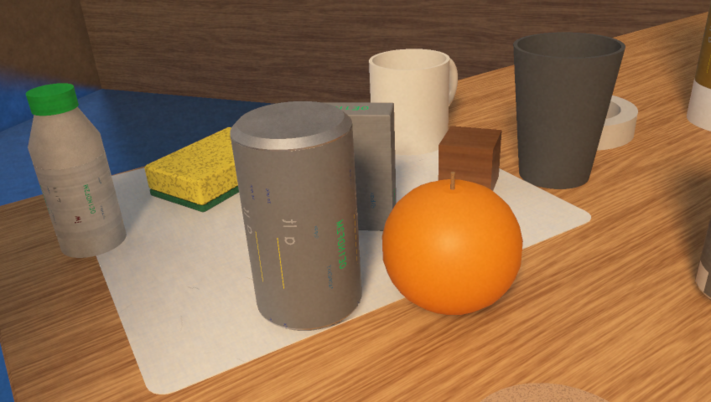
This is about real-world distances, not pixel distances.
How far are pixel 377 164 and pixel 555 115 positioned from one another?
14.8 cm

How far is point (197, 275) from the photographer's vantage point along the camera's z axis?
1.377ft

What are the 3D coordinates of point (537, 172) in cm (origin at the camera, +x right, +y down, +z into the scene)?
(15.0, -2.3, 50.5)

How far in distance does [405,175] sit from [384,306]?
7.37 inches

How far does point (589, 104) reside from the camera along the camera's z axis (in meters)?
0.462

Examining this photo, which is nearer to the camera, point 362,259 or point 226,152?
point 362,259

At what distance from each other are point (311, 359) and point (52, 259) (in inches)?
9.05

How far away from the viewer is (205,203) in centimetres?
50.0

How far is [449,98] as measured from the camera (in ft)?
2.083

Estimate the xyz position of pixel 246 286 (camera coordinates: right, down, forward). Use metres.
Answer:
(-0.072, 0.056, 0.405)

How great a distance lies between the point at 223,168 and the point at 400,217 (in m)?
0.213

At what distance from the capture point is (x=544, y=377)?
1.051 ft

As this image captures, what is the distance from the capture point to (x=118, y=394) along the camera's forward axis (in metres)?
0.325

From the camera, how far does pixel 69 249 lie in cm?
44.5

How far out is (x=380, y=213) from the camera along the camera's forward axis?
451mm

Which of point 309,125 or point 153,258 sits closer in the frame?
point 309,125

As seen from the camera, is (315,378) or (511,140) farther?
(511,140)
